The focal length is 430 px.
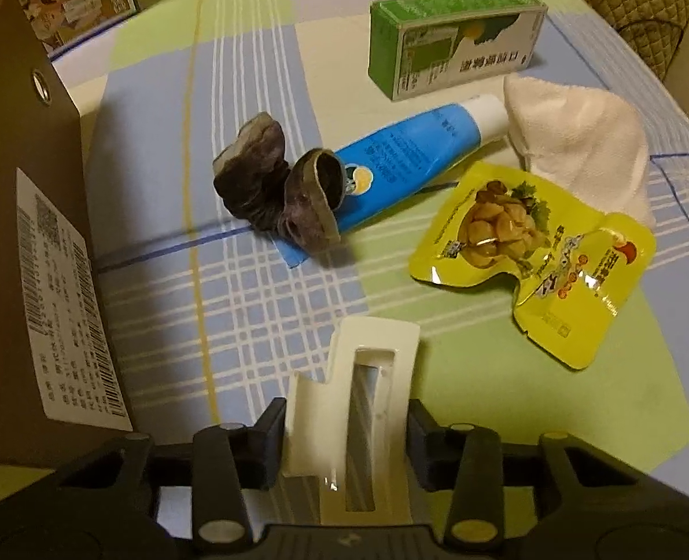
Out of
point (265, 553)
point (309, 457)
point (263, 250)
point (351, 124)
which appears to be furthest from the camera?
point (351, 124)

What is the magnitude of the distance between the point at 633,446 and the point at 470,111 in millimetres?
184

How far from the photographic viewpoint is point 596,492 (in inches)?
2.42

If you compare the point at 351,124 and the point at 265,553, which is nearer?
the point at 265,553

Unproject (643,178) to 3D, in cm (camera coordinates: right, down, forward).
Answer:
(16.2, -5.7, 18.9)

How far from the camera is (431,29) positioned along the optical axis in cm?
20.2

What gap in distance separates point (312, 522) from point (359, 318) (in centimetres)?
8.2

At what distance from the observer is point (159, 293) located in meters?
0.19

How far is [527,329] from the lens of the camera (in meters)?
0.18

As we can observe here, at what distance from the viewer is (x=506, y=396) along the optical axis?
17.2 cm

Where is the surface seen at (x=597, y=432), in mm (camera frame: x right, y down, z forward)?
(115, 68, 162)

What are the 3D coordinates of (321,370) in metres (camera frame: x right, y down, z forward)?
(-0.010, 0.038, 0.179)

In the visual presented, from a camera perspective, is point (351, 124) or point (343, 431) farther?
point (351, 124)

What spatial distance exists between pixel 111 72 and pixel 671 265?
40.1 centimetres

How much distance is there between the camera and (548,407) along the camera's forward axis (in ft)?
0.55

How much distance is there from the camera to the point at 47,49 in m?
0.27

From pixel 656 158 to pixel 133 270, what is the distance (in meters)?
0.33

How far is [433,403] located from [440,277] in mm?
55

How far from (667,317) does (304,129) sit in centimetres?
22.9

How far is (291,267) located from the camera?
7.83 inches

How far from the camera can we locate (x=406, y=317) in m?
0.19

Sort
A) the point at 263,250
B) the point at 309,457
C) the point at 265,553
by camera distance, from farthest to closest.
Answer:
the point at 263,250, the point at 309,457, the point at 265,553

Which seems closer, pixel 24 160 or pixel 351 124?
pixel 24 160
